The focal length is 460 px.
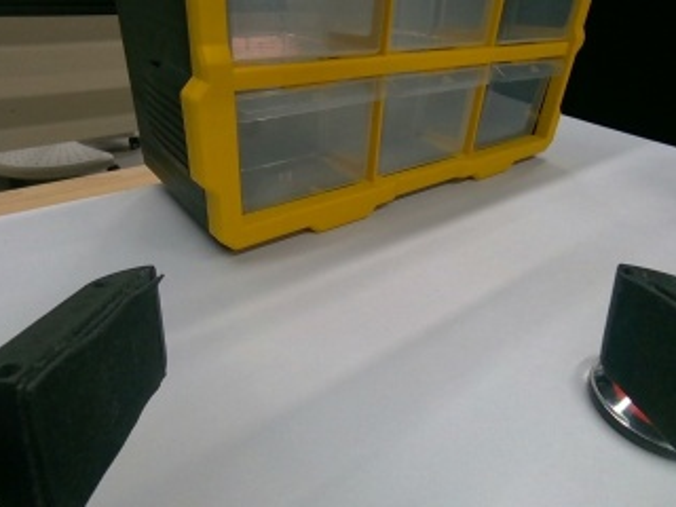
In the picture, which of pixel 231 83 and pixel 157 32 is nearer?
pixel 231 83

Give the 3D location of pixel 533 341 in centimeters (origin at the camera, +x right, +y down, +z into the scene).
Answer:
(10.9, 4.9, 25.7)

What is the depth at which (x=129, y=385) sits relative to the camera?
0.257ft

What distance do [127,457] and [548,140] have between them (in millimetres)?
487

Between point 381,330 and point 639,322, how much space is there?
0.181 meters

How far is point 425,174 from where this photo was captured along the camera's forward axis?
0.398 metres

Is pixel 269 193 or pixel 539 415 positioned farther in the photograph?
pixel 269 193

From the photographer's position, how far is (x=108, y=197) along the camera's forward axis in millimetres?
375

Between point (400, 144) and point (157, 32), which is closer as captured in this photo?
point (157, 32)

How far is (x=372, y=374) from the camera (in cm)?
22.9

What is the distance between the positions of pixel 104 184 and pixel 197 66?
24.5cm

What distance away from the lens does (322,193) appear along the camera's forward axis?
343mm

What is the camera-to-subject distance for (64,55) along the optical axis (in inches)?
47.34

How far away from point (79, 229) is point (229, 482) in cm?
23.7

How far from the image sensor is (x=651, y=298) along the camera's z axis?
0.079 m

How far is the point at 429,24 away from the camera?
33.9 centimetres

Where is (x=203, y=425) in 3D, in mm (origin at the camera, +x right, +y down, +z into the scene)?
(-58, 75, 199)
